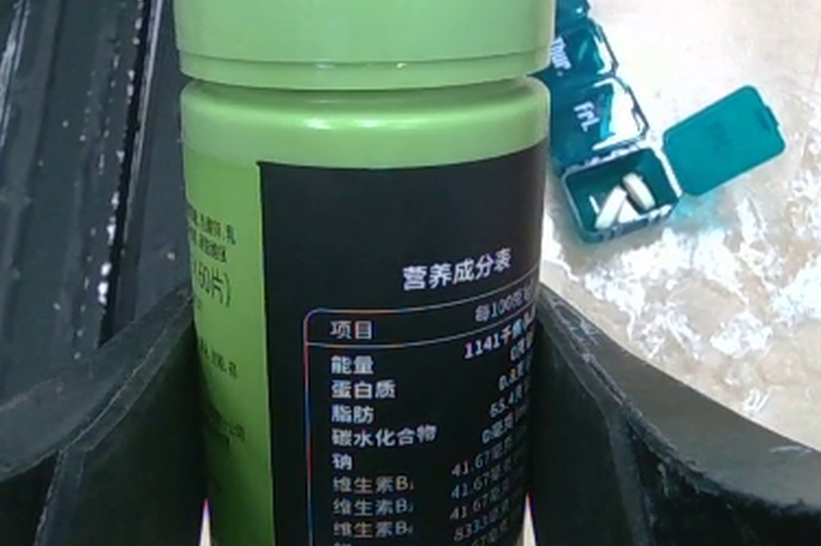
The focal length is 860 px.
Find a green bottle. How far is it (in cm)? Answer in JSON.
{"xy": [367, 119], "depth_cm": 9.4}
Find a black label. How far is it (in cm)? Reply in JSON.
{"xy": [400, 271], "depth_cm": 9.9}
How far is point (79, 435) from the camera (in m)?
0.081
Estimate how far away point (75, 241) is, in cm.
36.9
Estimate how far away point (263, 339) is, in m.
0.104
